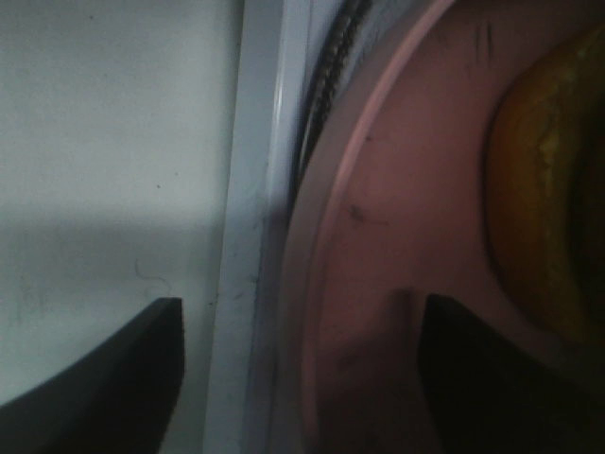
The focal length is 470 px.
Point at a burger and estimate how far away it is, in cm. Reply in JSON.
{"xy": [544, 189], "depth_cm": 14.4}
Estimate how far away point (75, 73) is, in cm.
14.2
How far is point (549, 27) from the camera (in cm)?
15.7
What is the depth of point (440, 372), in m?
0.110
